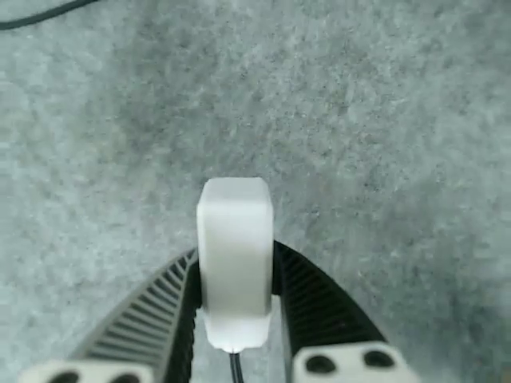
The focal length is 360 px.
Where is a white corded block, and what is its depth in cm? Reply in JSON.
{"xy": [233, 231], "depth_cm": 10.9}
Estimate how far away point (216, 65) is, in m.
0.170
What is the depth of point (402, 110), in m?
0.160
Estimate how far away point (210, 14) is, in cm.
16.5
